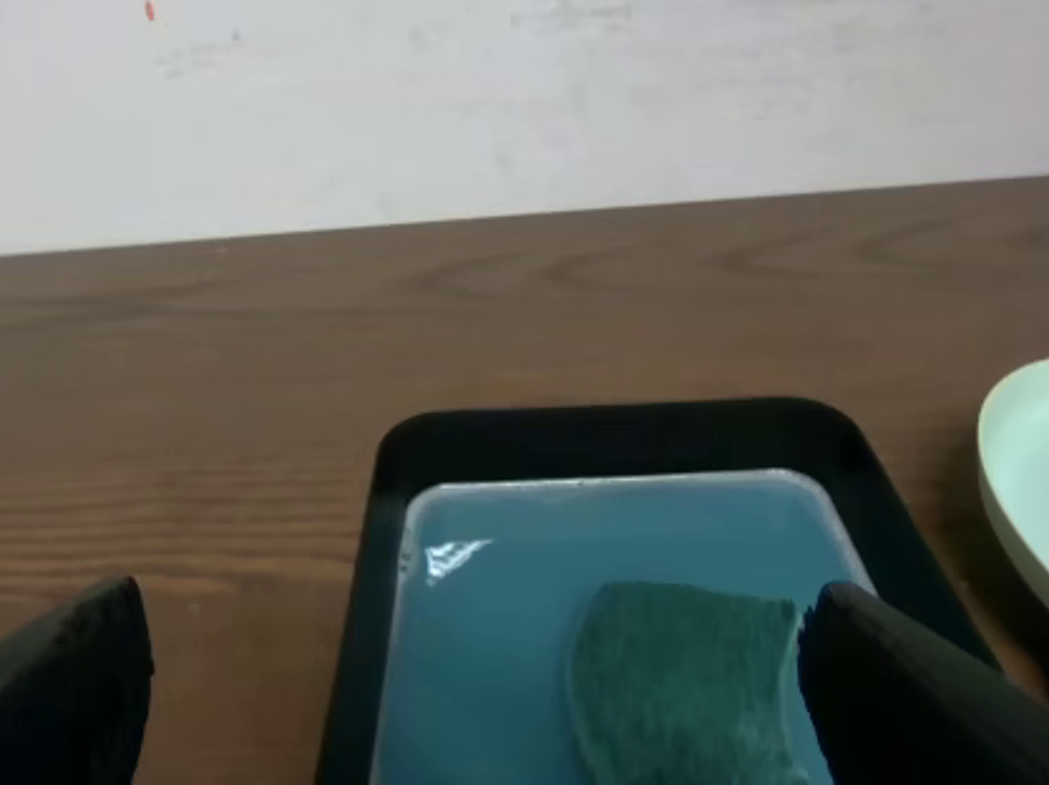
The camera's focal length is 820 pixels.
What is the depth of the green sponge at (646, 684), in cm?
23.6
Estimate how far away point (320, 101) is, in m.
0.568
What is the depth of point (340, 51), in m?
0.551
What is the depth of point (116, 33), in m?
0.544
